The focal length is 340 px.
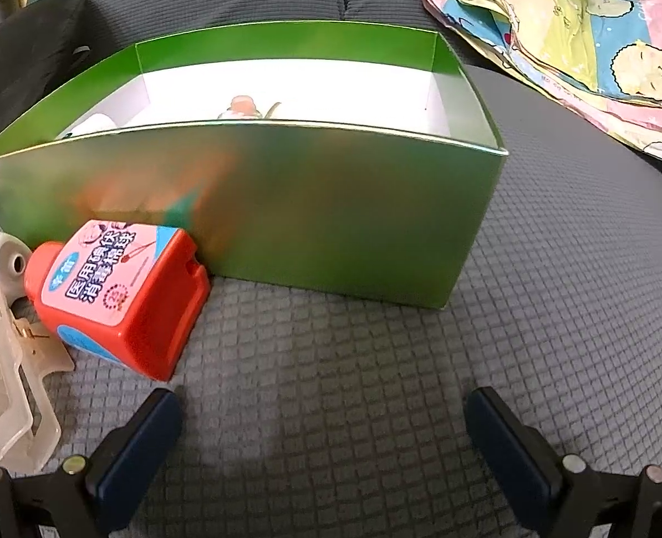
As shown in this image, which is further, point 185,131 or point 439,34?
point 439,34

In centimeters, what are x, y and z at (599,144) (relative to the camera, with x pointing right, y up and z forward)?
(33.8, 16.6, 31.1)

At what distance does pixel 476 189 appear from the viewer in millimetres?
84

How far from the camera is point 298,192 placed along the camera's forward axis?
9.7cm

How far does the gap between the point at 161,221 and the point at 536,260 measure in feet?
0.571

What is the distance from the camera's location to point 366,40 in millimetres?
216

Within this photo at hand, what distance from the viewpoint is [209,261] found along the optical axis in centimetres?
13.0

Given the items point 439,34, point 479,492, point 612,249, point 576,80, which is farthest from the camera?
point 576,80

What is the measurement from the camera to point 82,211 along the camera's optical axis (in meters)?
0.119

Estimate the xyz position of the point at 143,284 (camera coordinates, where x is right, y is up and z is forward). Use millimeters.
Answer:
(-57, -4, 93)

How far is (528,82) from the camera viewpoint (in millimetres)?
405

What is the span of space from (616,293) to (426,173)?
6.01 inches

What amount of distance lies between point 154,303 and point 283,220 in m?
0.049

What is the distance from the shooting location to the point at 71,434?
0.289ft

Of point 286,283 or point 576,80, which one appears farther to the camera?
point 576,80

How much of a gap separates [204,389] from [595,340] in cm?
16.9

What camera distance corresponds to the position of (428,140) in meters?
0.077

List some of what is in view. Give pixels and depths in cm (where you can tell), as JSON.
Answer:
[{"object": "orange bottle", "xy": [126, 293], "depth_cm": 9.0}, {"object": "folded patterned cloth", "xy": [597, 38]}, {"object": "green box", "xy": [325, 221], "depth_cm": 10.4}]
